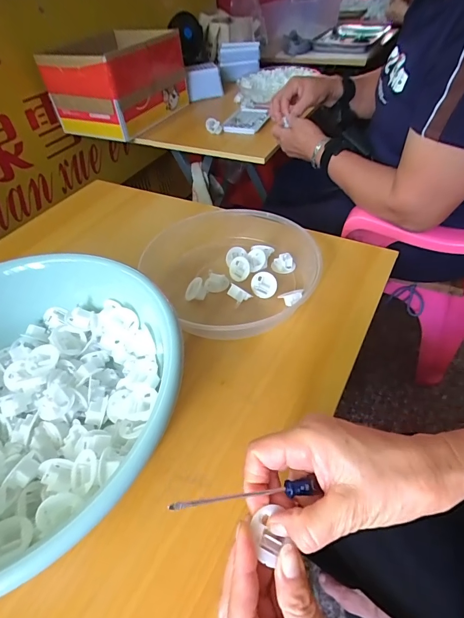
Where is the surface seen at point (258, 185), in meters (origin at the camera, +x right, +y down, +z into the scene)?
(0.099, -0.456, 1.314)

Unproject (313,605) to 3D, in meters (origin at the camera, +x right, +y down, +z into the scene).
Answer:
(0.046, 0.168, 0.202)

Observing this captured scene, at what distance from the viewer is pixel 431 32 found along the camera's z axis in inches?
18.68

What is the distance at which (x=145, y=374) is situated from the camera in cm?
34.1

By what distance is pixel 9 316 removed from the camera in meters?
0.40

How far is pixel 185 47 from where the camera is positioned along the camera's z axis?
1106mm

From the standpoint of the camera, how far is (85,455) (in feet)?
0.93

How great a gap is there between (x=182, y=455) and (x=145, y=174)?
50.81 inches

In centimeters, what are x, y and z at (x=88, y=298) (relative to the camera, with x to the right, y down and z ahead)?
(-16.4, -1.2, 40.4)

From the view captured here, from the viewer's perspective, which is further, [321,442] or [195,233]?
[195,233]

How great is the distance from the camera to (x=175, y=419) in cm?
34.8

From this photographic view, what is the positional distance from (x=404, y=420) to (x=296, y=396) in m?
0.62

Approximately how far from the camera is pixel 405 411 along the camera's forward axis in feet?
2.83

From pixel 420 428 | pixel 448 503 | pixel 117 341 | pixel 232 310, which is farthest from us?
pixel 420 428

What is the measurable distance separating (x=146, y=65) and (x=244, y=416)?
33.92 inches

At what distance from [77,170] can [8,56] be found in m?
0.30

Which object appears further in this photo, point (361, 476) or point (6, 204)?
point (6, 204)

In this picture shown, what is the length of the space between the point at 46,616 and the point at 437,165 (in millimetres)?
633

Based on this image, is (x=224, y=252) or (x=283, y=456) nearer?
(x=283, y=456)

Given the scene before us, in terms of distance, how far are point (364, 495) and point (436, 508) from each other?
4.1 cm

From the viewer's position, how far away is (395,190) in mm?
554

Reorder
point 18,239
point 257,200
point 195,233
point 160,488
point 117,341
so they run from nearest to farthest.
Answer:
point 160,488 < point 117,341 < point 195,233 < point 18,239 < point 257,200

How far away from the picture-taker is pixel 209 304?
46.3 centimetres
